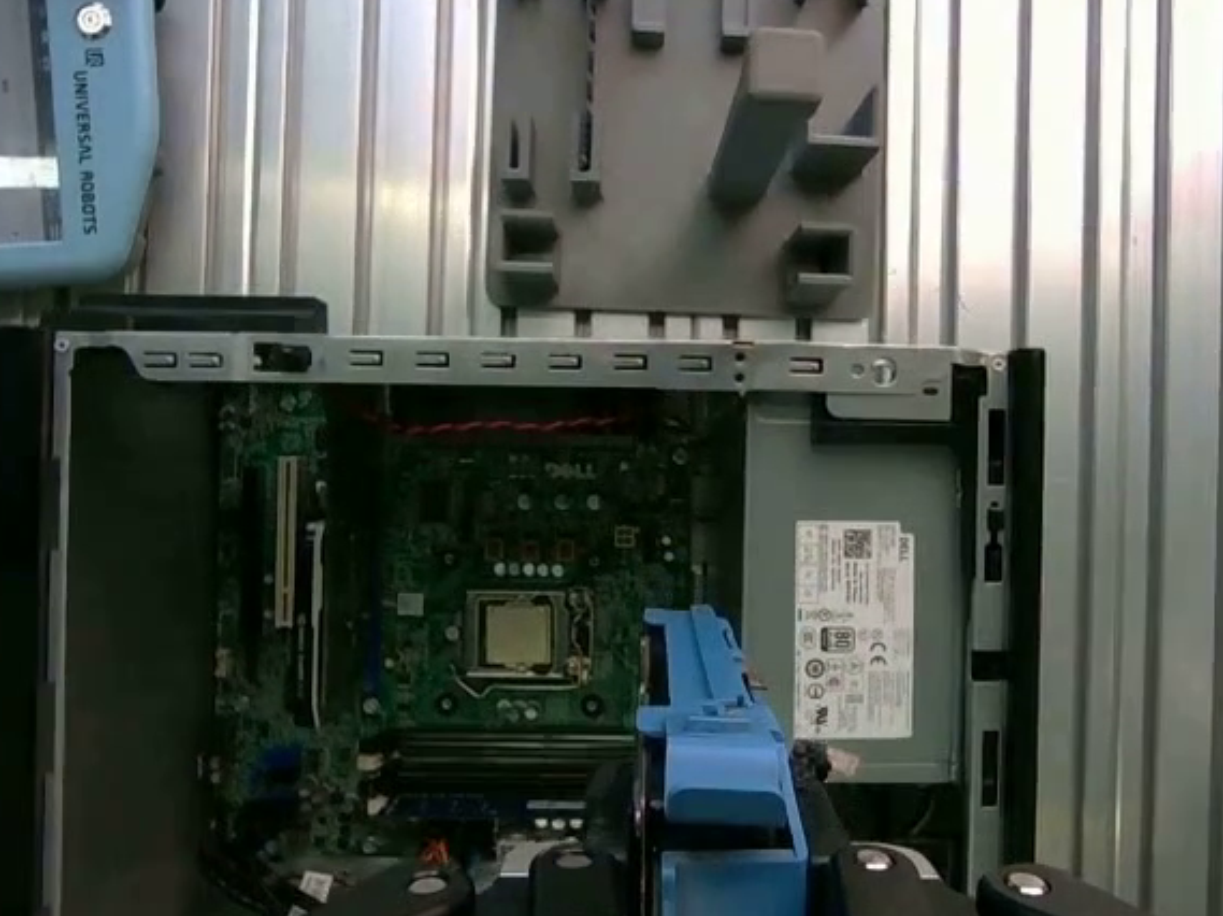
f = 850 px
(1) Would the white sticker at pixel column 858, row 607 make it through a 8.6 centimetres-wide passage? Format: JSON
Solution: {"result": true}
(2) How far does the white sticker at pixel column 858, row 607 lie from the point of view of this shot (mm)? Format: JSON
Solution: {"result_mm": 303}
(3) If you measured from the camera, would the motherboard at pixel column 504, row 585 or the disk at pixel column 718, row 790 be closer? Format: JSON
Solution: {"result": "disk"}
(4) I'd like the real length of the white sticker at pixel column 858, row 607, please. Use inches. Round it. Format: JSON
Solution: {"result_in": 3}
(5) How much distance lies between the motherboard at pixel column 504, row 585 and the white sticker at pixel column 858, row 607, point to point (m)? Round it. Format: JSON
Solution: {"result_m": 0.20}
